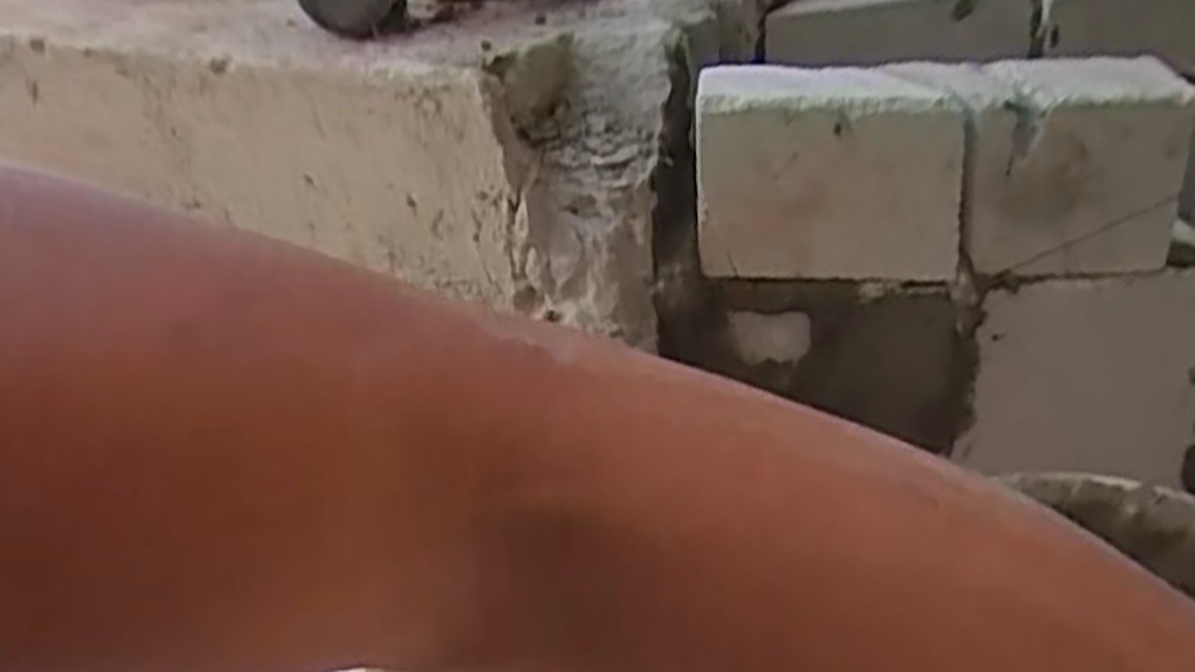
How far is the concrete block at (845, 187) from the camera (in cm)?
65.1
